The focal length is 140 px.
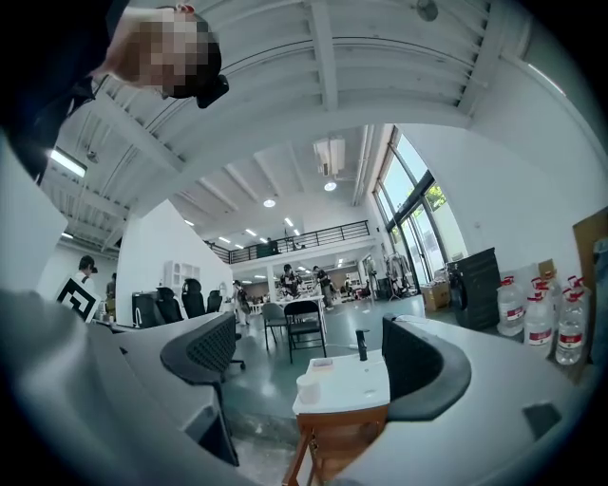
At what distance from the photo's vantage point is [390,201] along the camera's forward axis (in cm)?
467.6

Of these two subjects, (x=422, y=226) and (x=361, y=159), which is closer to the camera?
(x=422, y=226)

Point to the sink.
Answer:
[362,384]

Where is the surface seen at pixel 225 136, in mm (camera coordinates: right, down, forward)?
(-864, -1193, 1227)

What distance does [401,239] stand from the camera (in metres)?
4.417

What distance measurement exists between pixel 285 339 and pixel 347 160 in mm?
6076

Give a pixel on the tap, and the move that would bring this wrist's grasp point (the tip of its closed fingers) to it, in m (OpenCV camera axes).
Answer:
[360,342], offset (0.298, 0.454, 0.525)

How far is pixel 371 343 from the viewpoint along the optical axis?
5.400 ft

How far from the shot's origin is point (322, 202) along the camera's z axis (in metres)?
7.014

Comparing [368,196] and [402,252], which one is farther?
[368,196]

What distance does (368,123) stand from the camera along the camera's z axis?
3.719 feet

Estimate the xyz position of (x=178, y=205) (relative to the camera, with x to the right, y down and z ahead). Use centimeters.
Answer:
(-603.7, -188.1, 539.7)

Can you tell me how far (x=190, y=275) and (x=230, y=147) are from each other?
11.485 ft

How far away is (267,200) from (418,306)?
21.035 ft

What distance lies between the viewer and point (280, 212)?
7.027 meters

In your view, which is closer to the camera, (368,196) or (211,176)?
(211,176)

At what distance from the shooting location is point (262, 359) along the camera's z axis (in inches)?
64.24

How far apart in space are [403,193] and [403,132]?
185.7 centimetres

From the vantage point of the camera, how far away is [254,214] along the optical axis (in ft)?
23.164

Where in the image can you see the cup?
[310, 388]
